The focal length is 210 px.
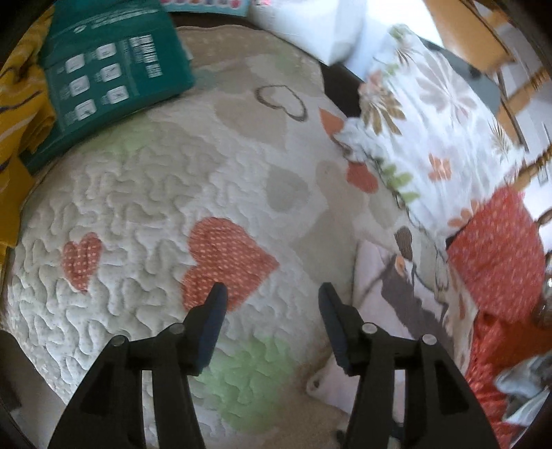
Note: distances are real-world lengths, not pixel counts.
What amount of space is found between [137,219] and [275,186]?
164mm

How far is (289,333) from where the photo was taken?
0.648 ft

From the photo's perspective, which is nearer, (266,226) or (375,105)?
(266,226)

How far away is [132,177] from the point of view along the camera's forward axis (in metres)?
0.17

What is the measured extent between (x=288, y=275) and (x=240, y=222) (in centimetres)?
7.5

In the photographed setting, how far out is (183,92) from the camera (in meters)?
0.22

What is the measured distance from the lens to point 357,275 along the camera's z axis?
0.28 metres

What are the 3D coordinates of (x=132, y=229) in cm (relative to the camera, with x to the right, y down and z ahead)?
(-12.2, -0.2, 15.5)

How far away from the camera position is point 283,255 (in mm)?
229

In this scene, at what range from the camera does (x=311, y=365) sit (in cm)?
19.3

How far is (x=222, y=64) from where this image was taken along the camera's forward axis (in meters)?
0.29

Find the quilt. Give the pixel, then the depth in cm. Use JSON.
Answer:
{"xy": [155, 207], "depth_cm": 17.3}

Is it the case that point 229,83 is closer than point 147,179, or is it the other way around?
point 147,179

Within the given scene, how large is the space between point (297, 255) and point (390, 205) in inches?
11.10

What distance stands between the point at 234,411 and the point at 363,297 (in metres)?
0.22

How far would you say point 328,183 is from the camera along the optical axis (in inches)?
12.57

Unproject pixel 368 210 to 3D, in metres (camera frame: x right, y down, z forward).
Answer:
(0.171, -0.039, 0.354)

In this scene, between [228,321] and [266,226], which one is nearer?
[228,321]
